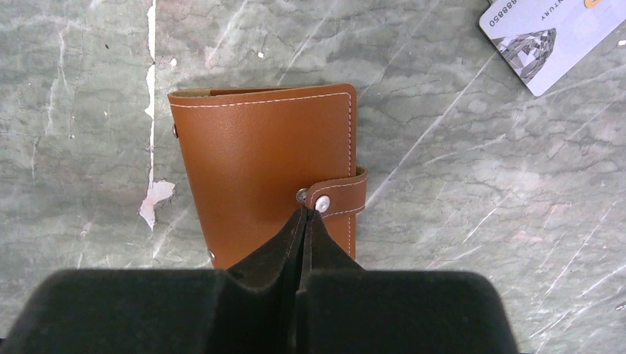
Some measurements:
**Question:** how much do we shift the wrist sideways to center the fingers on the card holder seen at (268,136)
Measure in millimetres.
**Answer:** left: 15

**Question:** Along the tool's pointing axis, how far past the tip is the card holder seen at (268,136)? Measure in millimetres. Leave out the unit.
**Answer:** 16

